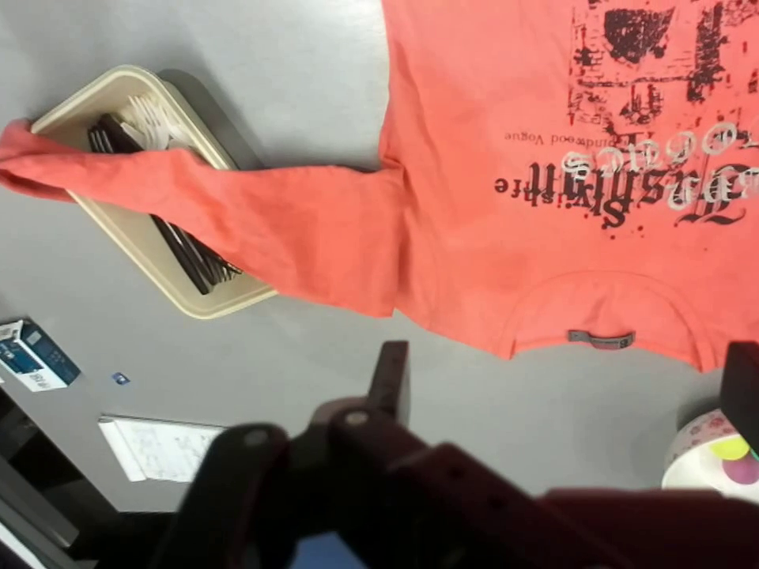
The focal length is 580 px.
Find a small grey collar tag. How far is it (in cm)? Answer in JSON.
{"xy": [619, 342], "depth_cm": 57.5}
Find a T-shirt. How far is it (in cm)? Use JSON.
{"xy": [647, 151], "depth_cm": 45.5}
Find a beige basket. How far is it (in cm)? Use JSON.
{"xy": [103, 97], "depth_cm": 47.5}
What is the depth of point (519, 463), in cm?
74.6
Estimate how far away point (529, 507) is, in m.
0.085
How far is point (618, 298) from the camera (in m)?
0.544
